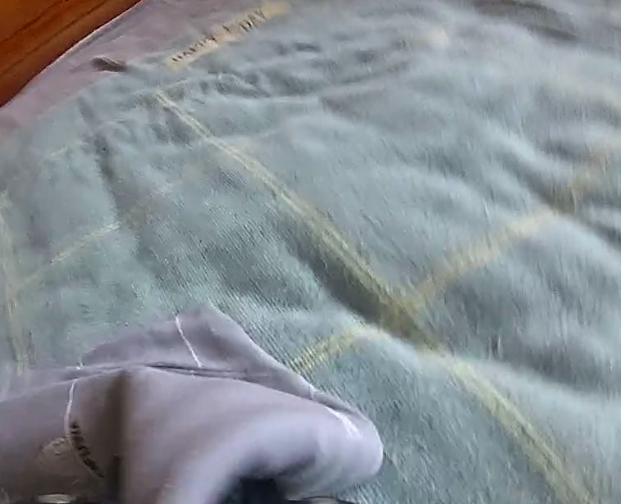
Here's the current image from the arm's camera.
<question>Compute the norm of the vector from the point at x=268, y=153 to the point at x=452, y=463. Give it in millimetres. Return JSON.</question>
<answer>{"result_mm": 208}</answer>
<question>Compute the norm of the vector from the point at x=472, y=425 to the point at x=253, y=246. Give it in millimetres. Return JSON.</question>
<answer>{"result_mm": 135}</answer>
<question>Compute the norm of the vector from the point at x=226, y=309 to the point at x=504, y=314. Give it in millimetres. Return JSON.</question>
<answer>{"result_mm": 111}</answer>
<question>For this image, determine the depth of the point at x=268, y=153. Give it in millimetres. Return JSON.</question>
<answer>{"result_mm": 330}</answer>
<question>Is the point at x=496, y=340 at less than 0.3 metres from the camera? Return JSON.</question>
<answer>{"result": true}</answer>
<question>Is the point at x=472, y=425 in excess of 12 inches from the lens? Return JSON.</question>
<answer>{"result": false}</answer>
